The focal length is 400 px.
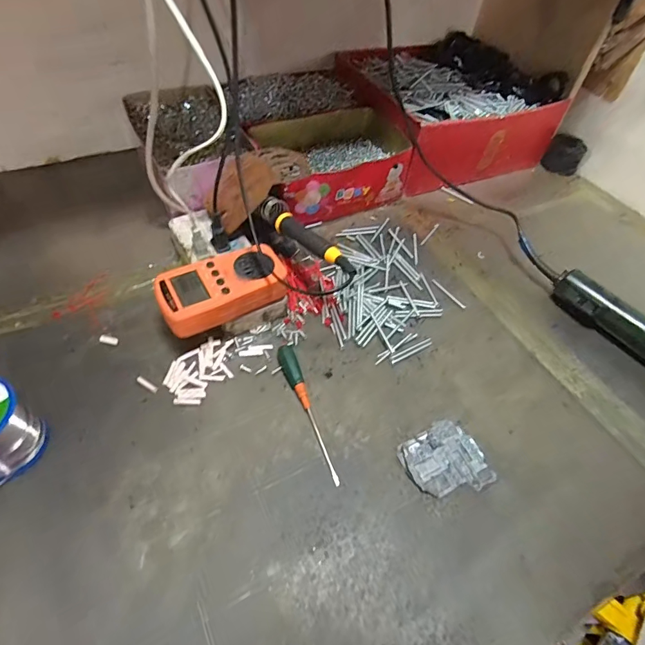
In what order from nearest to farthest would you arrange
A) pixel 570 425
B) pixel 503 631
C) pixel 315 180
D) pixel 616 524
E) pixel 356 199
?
pixel 503 631
pixel 616 524
pixel 570 425
pixel 315 180
pixel 356 199

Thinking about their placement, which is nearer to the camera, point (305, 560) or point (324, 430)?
point (305, 560)

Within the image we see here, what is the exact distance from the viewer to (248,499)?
0.34 metres

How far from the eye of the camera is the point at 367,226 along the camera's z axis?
58.5 cm

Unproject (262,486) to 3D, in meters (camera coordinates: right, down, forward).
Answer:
(-0.053, 0.143, 0.352)

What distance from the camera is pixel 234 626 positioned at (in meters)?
0.29

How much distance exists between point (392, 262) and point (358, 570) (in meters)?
0.36

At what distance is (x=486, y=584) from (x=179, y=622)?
0.23 meters

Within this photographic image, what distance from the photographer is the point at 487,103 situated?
0.63m

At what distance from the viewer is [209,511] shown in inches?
13.25

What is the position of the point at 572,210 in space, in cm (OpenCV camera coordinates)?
(40.1, -17.9, 64.7)

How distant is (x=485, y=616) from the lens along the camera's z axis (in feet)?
1.00

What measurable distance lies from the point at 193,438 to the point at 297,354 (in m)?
0.14

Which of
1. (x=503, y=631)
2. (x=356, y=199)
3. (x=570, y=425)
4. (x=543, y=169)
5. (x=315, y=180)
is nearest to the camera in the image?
(x=503, y=631)

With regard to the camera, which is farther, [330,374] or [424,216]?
[424,216]

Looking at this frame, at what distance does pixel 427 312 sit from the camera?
484 mm

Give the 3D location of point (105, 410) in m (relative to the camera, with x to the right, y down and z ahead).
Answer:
(-0.207, 0.084, 0.385)

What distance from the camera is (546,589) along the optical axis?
1.039 ft

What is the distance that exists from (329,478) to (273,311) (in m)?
0.19

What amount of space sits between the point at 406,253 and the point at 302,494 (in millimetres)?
339

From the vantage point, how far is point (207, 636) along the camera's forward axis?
0.29m

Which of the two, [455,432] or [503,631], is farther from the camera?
[455,432]

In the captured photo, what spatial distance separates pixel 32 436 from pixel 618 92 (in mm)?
897
